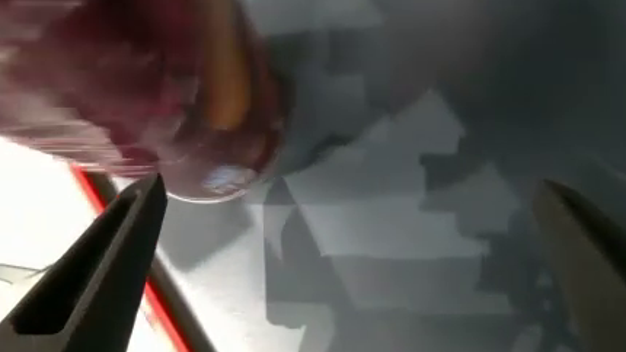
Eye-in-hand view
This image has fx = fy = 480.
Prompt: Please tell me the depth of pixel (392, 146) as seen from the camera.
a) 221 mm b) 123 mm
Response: a

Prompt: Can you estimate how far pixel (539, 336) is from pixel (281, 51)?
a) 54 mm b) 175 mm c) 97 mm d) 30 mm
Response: b

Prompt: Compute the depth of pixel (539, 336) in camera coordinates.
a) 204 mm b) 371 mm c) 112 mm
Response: a

